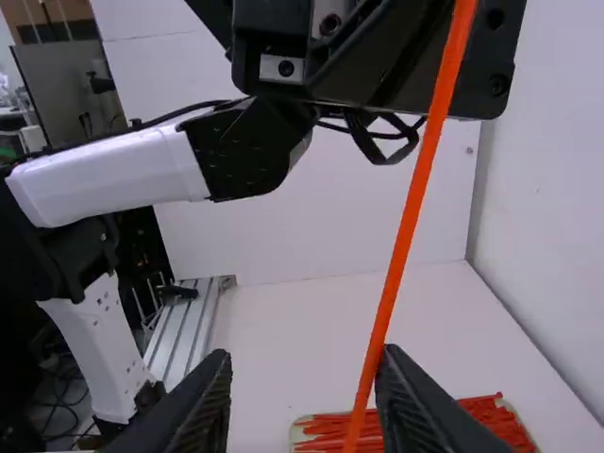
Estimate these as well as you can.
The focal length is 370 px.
From the viewpoint of this photo, the spot at pixel (571, 223) is 63 cm away.
Between the spot at pixel (343, 401) and the spot at pixel (313, 51), the one that comes first in depth is the spot at pixel (313, 51).
The spot at pixel (562, 18) appears at a camera distance of 61 cm.
The camera's distance to the spot at pixel (422, 72) comes out to 11 cm.
The scene depth at the spot at pixel (146, 393) is 47 cm.
Seen from the camera, the spot at pixel (517, 341) lies at a depth of 74 cm.
